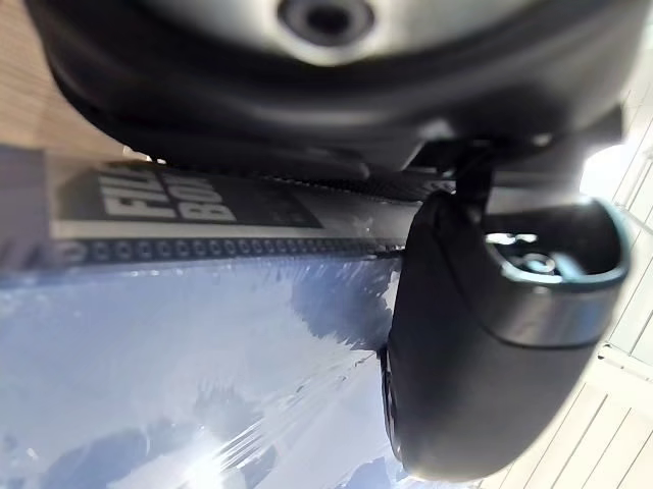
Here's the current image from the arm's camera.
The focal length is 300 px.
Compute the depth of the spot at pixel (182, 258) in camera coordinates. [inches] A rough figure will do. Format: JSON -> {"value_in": 2}
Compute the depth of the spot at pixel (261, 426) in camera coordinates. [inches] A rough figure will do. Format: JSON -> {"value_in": 3}
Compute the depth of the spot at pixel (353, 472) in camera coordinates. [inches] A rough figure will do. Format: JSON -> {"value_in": 5}
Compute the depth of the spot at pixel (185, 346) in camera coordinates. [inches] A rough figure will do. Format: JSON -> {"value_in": 2}
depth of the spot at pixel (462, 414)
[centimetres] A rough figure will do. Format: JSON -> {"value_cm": 6}
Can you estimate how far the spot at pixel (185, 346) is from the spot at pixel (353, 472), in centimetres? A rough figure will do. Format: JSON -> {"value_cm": 11}
